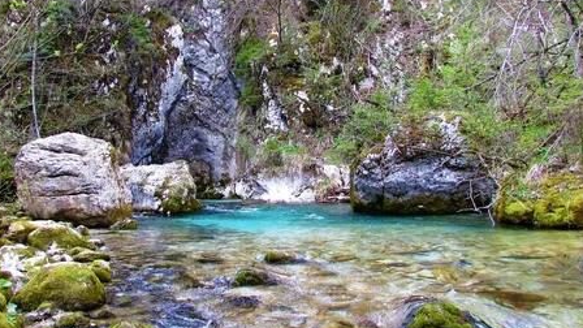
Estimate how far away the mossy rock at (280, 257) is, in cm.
517.6
